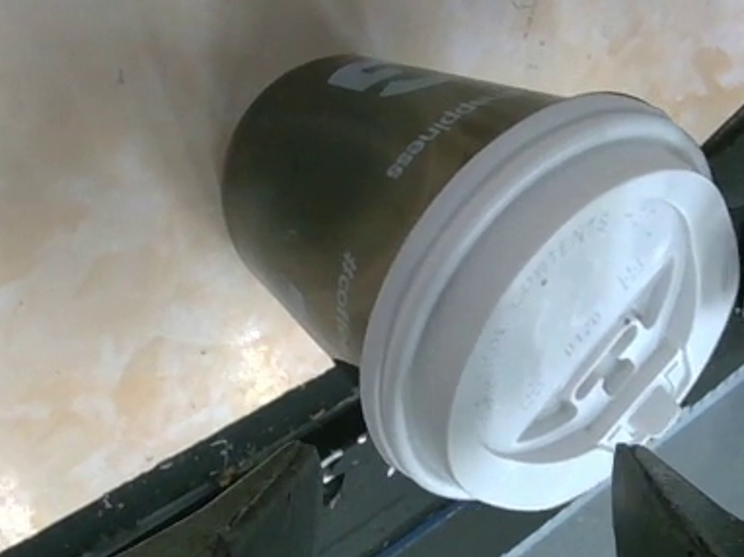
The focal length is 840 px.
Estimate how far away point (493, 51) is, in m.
0.258
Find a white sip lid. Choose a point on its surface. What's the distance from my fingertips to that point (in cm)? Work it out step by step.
Where the fingertips would meet: at (463, 464), depth ~ 14.9 cm
White sip lid: at (556, 297), depth ~ 15.5 cm
Ahead = object depth - fingertip depth = 15.5 - 14.9 = 0.6 cm
Right of the fingertips ~ 1.7 cm
Down from the fingertips ~ -3.0 cm
Total distance = sqrt(ahead**2 + right**2 + down**2) = sqrt(0.6**2 + 1.7**2 + (-3.0)**2) = 3.5 cm
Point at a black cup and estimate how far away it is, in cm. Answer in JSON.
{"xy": [361, 131], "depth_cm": 17.4}
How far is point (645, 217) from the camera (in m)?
0.161
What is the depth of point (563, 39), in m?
0.277
